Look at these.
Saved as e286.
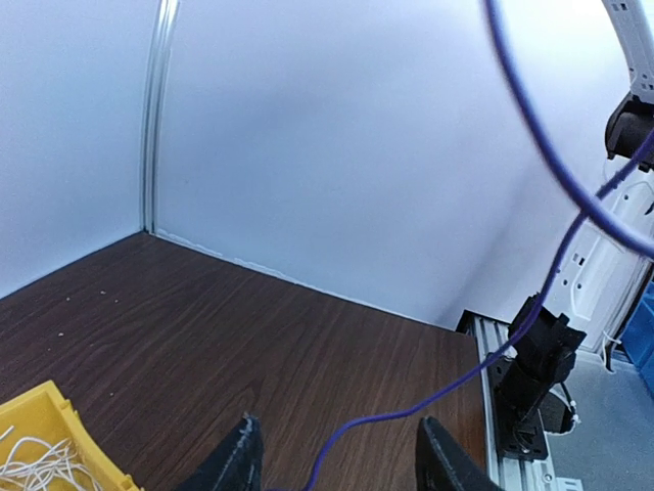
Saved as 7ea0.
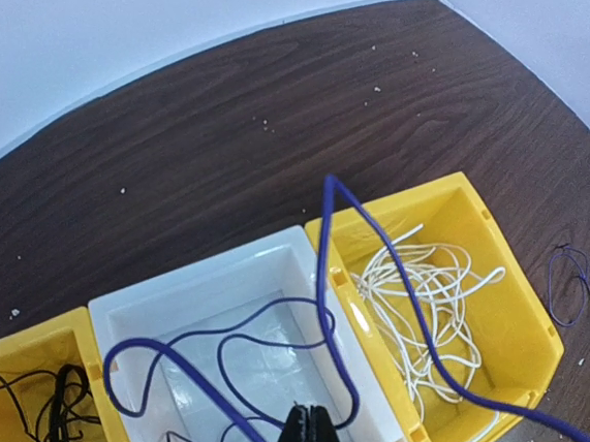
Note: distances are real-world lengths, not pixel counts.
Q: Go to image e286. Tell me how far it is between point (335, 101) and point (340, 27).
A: Around 13.0 cm
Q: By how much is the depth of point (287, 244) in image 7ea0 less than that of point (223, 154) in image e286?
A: 44.1 cm
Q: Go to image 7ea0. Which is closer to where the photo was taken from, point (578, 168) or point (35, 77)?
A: Point (35, 77)
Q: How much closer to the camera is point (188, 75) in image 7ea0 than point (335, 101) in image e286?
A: 18.9 cm
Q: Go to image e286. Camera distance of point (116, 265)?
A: Around 52.5 cm
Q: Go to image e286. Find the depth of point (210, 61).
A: Around 56.0 cm
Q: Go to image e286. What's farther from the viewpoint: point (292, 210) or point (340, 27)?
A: Point (292, 210)
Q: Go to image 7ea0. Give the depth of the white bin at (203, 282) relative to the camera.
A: Around 16.7 cm
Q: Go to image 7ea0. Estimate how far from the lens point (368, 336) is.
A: Around 16.0 cm
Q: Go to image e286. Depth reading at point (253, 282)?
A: Around 57.4 cm
